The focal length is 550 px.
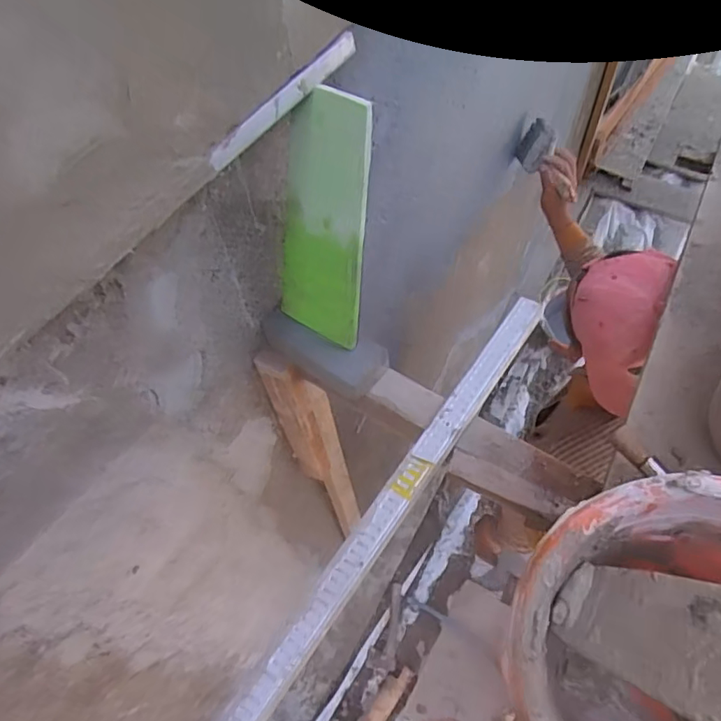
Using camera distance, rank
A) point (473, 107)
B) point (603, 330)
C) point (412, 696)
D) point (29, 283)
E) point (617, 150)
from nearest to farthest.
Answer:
1. point (29, 283)
2. point (603, 330)
3. point (473, 107)
4. point (412, 696)
5. point (617, 150)

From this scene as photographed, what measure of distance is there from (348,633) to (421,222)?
1706mm

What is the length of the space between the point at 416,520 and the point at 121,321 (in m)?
1.821

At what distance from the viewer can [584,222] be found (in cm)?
260.1

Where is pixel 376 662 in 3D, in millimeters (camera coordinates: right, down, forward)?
(63, 1154, 2088)

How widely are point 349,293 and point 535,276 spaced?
6.284 feet

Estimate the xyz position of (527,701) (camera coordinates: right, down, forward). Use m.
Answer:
(0.104, 0.212, 0.340)

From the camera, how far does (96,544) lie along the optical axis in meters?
0.672

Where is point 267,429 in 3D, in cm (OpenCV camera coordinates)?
(-15.8, 11.7, 93.2)

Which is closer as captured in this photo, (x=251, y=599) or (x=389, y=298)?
(x=389, y=298)

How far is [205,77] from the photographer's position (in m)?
0.423

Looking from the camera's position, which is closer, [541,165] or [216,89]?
[216,89]

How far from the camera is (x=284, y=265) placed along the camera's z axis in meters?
0.696

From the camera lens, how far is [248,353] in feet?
2.490

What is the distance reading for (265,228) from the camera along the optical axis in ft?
2.177

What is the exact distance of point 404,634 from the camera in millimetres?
2102

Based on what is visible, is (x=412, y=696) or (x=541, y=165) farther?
(x=412, y=696)

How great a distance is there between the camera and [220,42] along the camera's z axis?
42.0 cm

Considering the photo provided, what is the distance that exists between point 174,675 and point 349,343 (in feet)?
2.900

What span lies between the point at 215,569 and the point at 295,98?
0.847 metres

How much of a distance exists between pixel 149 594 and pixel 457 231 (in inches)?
37.59

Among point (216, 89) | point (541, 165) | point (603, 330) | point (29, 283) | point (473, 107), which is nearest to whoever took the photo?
point (29, 283)

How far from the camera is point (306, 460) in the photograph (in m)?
1.045
